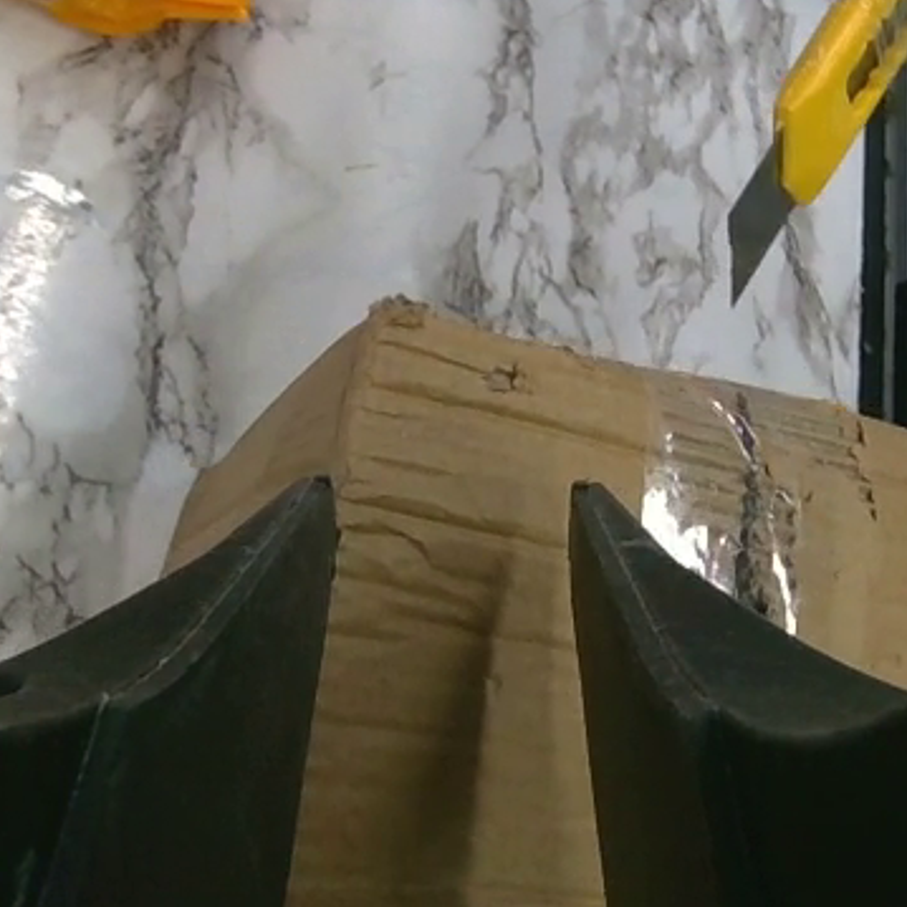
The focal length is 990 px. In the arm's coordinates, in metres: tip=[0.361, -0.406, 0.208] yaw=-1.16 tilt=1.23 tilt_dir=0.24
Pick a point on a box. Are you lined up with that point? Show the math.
Box: at (445, 827)
Where the gripper would land, going straight down: (431, 509)
Offset right in the picture: about 0.004 m
Offset up in the picture: about -0.045 m
Picture right, in the arm's axes = (cos(yaw), sin(yaw)) = (cos(-1.16), sin(-1.16)) = (0.399, -0.917)
Picture up, in the arm's axes = (-sin(yaw), cos(yaw)) = (0.917, 0.399)
Move = offset right * picture right + offset up * picture up = 0.004 * (0.399, -0.917) + (-0.045) * (0.917, 0.399) = (-0.040, -0.022) m
Target = tip + move = (0.361, -0.406) + (-0.040, -0.022) = (0.321, -0.428) m
Length of the move = sqrt((-0.040)^2 + (-0.022)^2) = 0.046 m
Lined up (within 0.02 m)? 0.046 >= 0.02, so no
